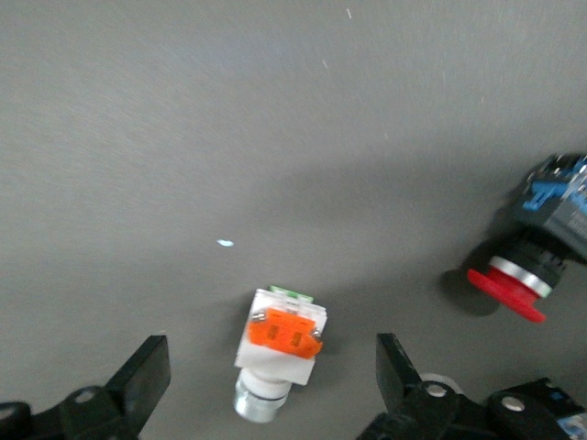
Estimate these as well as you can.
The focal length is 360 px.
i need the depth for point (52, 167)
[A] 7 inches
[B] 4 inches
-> [A] 7 inches
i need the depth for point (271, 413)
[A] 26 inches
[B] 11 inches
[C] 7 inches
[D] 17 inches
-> [C] 7 inches
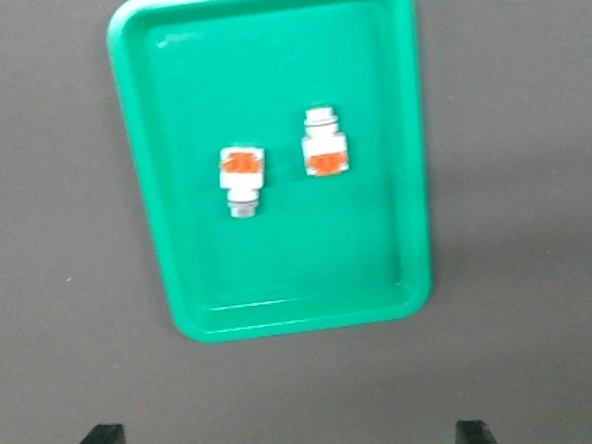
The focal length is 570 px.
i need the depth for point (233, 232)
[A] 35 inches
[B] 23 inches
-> [B] 23 inches
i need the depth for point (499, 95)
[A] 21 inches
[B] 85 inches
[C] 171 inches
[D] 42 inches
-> [A] 21 inches
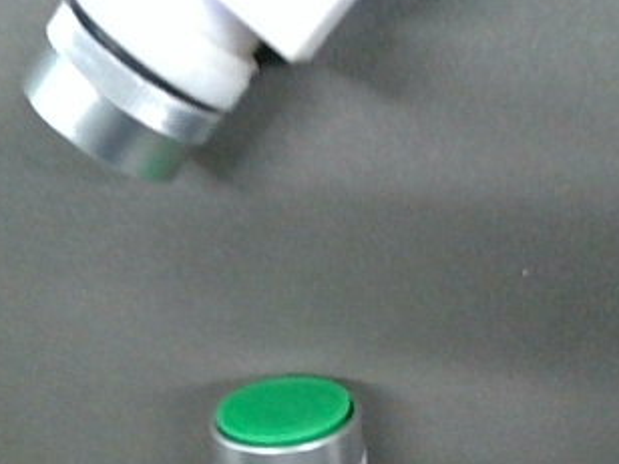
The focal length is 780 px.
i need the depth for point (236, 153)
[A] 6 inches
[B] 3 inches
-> [A] 6 inches
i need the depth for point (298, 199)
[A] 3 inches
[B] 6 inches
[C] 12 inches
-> [B] 6 inches
